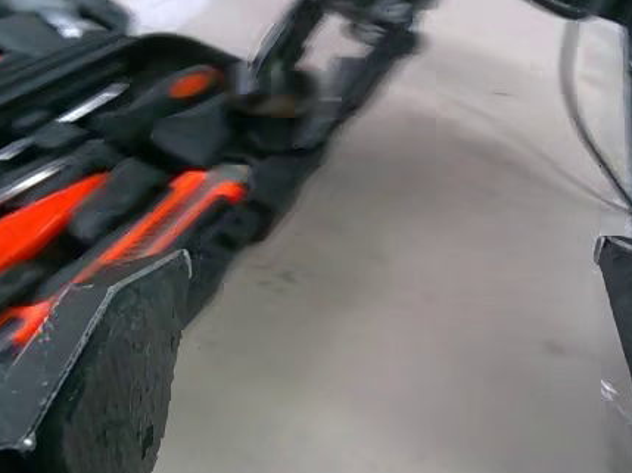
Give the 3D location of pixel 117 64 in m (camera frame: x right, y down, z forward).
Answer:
(-0.110, -0.095, 0.325)

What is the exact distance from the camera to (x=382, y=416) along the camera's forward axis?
0.723 feet

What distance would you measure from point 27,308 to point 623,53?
60.4cm

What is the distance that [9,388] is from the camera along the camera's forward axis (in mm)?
61

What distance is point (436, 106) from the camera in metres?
0.413

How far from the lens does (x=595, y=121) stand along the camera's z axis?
0.453 m

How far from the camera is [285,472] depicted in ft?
0.644

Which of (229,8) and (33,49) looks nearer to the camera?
(33,49)

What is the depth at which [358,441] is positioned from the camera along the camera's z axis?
21.1cm

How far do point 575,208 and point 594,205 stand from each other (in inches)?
0.68

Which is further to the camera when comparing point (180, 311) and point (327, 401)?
point (327, 401)

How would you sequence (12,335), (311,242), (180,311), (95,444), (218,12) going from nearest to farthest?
(95,444), (180,311), (12,335), (311,242), (218,12)

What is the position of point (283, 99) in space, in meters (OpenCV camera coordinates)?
(-0.016, -0.071, 0.301)

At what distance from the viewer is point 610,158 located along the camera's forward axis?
41.4 centimetres

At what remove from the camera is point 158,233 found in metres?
0.246

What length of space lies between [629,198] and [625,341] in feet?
1.107

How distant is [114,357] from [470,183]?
308 millimetres

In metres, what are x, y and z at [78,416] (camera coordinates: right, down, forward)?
(-0.025, 0.019, 0.063)

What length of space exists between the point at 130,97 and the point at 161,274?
256 mm

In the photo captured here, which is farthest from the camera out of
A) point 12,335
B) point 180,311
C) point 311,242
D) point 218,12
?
point 218,12

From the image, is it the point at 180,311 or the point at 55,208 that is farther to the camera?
the point at 55,208

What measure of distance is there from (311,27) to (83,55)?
12.5cm

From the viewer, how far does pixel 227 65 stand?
34.7 cm
